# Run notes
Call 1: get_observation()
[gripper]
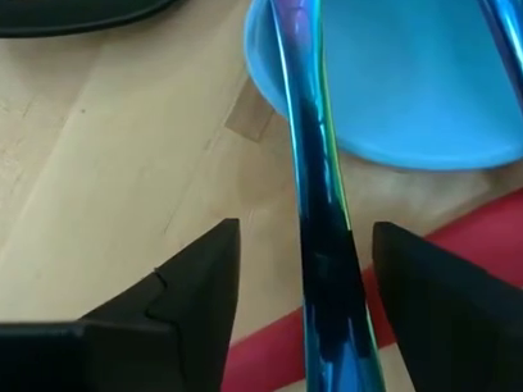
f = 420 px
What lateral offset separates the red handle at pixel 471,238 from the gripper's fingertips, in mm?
Something like 44 mm right.
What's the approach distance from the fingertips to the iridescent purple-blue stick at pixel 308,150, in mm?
That'd be 7 mm.
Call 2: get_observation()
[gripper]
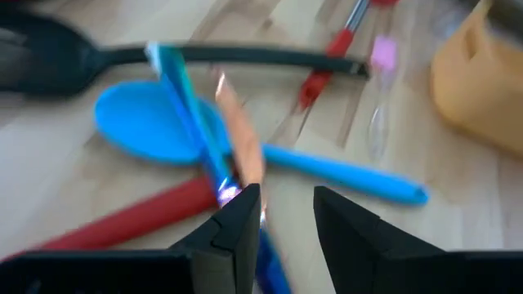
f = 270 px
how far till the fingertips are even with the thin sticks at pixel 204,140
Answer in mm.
98 mm forward.
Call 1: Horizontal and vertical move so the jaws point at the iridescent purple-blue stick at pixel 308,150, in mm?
The offset is 0 mm left and 22 mm up.
